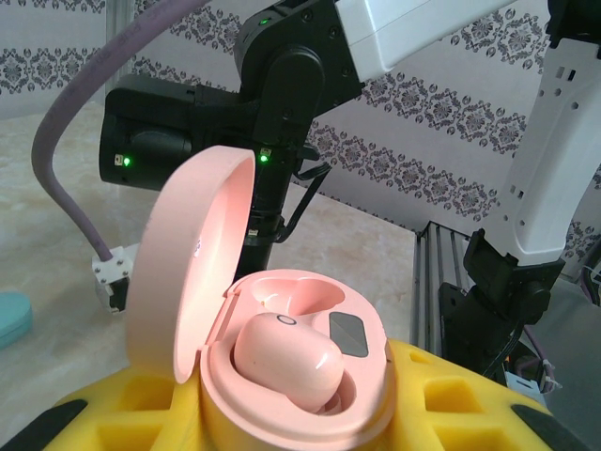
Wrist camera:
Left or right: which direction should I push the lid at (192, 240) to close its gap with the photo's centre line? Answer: right
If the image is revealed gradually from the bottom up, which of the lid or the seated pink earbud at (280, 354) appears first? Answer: the seated pink earbud
